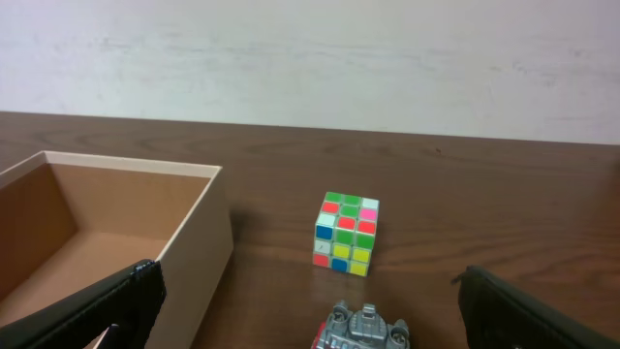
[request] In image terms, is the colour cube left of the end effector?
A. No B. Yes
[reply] A
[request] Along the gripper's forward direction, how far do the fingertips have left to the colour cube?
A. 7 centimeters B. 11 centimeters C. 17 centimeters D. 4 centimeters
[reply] C
